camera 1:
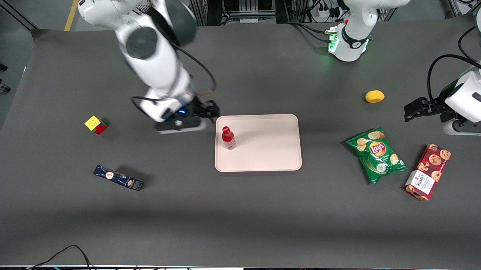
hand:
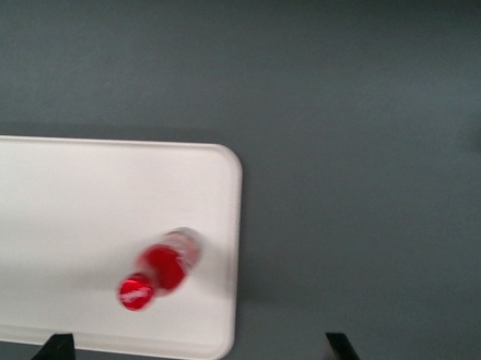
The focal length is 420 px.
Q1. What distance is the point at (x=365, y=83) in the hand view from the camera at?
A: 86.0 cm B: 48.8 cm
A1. B

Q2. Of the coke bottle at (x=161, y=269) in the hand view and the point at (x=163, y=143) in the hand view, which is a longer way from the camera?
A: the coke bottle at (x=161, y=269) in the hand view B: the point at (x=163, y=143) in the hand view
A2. B

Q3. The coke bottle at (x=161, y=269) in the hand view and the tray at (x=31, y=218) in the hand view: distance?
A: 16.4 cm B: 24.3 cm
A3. B

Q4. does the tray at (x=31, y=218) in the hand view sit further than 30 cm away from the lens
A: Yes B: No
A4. A

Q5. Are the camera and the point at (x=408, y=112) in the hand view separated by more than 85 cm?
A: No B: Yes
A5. A

